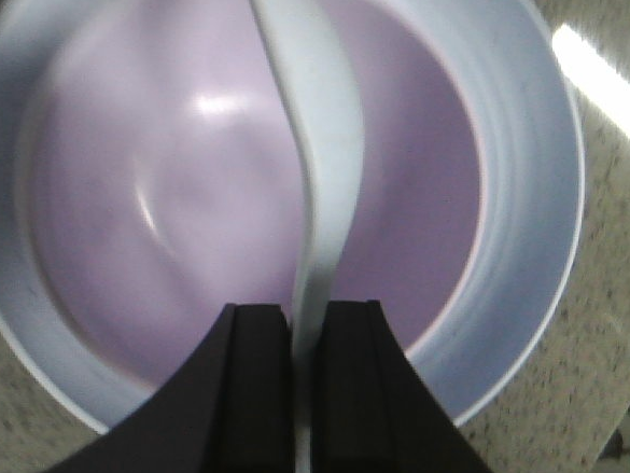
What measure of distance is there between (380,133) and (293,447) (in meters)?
0.156

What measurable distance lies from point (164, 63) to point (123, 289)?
0.265 ft

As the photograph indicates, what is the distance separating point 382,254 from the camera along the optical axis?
21.1cm

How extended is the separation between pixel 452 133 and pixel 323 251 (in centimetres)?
11.6

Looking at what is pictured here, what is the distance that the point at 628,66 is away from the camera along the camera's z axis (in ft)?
0.844

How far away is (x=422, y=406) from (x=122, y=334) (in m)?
0.129

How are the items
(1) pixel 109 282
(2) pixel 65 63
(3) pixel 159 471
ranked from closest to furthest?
(3) pixel 159 471 < (2) pixel 65 63 < (1) pixel 109 282

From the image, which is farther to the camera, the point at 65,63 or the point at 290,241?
the point at 290,241

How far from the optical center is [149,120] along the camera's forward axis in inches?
7.39

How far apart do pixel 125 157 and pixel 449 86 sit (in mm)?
132

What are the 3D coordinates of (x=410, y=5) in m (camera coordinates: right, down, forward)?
(0.040, -0.096, 0.218)

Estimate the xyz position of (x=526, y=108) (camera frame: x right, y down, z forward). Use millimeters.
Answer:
(86, -53, 219)

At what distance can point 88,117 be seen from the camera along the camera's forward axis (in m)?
0.180

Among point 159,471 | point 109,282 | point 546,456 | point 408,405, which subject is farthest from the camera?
point 546,456

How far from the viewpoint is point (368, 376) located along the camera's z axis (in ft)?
0.314

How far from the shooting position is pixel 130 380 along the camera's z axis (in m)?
0.183

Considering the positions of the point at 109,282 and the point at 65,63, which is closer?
the point at 65,63

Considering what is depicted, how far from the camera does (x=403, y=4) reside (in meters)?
0.218

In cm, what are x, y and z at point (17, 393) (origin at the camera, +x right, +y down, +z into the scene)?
(-10.7, 5.7, 19.5)

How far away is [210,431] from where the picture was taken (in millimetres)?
75

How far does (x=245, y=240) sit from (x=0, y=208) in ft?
0.270

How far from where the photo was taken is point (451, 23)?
0.219 m

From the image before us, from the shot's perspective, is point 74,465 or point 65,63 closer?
point 74,465
